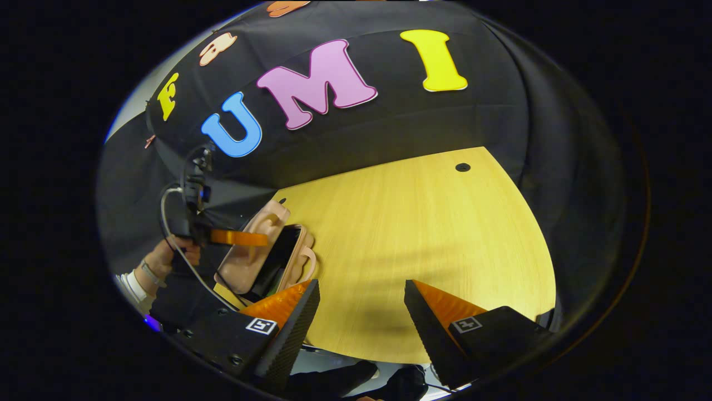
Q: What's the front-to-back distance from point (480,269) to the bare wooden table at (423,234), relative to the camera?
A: 5 inches.
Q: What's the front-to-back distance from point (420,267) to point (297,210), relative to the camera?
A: 16 inches.
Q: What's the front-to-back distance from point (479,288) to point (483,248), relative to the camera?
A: 2 inches.
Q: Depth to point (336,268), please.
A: 17 inches.
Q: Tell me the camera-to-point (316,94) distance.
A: 19 inches.
